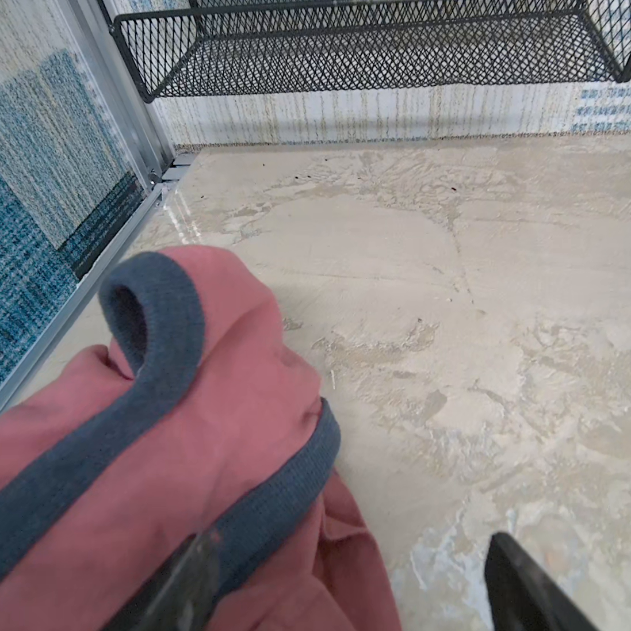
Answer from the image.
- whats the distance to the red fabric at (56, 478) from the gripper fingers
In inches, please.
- About 3.2 in from the red fabric at (56, 478).
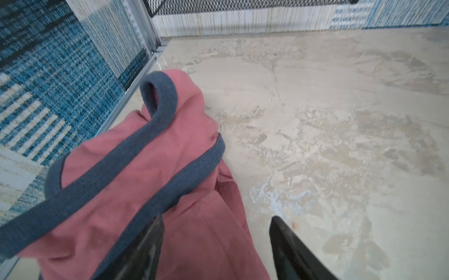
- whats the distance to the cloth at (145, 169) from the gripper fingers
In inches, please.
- About 2.9 in from the cloth at (145, 169).
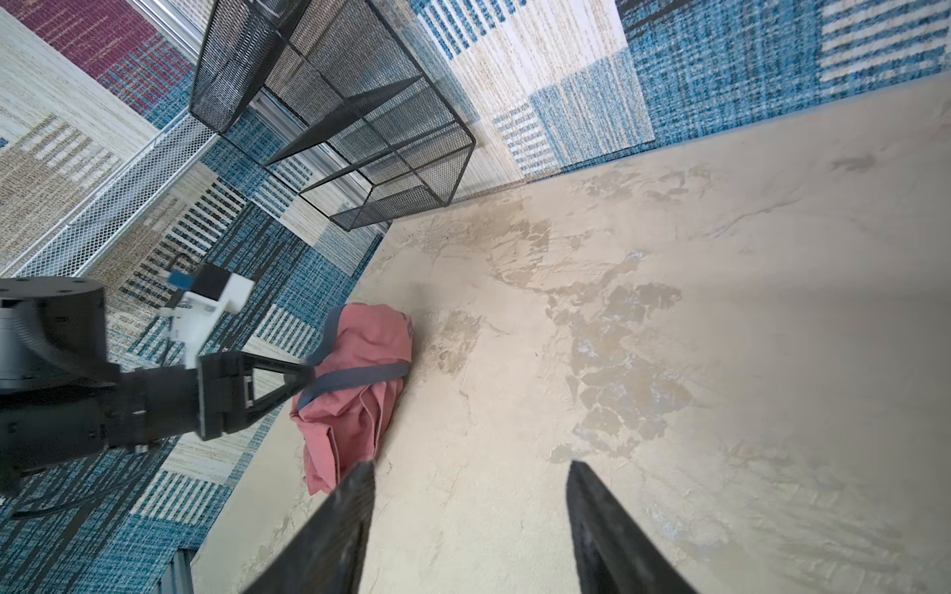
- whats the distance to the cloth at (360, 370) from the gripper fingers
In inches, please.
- About 12.8 in from the cloth at (360, 370).
